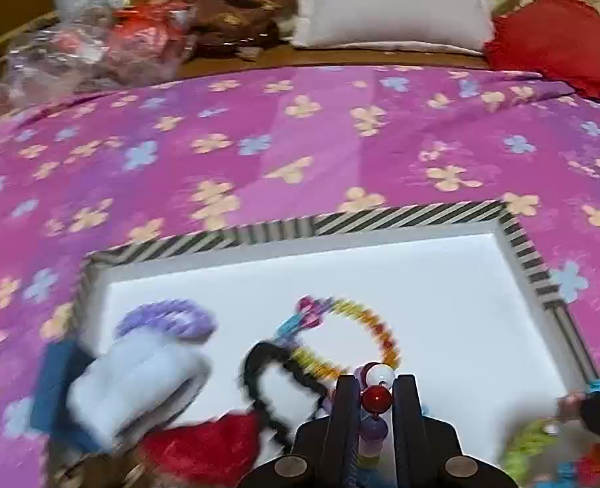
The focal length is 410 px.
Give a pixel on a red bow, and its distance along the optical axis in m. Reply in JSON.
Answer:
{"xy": [206, 441], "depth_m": 0.201}

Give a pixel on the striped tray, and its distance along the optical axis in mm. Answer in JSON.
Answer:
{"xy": [531, 262], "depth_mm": 252}

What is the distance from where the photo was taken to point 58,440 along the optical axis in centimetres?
19.1

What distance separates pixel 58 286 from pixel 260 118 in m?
0.295

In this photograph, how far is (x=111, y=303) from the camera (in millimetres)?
299

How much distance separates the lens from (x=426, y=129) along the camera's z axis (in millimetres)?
402

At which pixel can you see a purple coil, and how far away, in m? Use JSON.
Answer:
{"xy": [167, 319], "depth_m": 0.243}

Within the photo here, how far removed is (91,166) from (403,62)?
54.6 cm

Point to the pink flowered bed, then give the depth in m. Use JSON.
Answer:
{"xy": [312, 136], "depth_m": 0.430}

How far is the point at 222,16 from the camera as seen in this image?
0.697 m

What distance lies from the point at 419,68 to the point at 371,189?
0.316 m

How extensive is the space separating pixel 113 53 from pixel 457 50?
0.675 m

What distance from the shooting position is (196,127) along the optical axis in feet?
1.582

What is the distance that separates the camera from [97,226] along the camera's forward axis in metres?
0.374

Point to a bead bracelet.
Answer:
(376, 400)

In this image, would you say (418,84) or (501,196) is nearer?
(501,196)

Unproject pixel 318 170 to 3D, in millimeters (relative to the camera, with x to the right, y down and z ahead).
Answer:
(16, -68, 372)

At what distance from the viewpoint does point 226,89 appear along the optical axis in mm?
555

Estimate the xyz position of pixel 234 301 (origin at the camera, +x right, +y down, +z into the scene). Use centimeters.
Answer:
(-4.7, 4.0, 28.8)

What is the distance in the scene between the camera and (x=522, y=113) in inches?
17.89

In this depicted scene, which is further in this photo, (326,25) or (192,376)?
(326,25)

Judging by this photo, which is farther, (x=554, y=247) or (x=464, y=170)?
(x=464, y=170)
